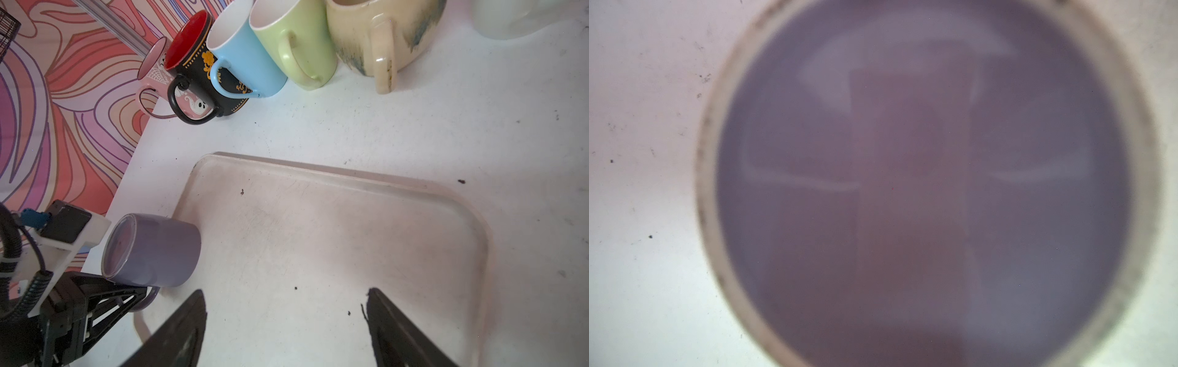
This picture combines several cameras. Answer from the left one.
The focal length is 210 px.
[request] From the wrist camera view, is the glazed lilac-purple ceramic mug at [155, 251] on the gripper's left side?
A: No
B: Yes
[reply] B
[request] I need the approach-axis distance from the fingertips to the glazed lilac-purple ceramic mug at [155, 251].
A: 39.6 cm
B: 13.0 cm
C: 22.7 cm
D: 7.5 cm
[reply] B
